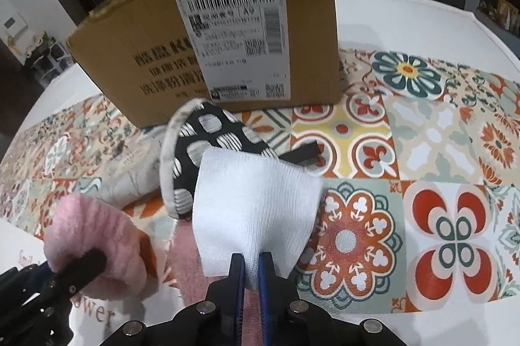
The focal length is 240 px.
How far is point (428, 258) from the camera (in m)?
0.131
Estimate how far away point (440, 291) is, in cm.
11.8
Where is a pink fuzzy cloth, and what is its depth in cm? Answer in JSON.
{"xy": [84, 222], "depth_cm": 12.8}
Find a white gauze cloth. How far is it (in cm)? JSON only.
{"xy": [254, 203], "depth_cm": 12.9}
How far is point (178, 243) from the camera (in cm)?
16.0
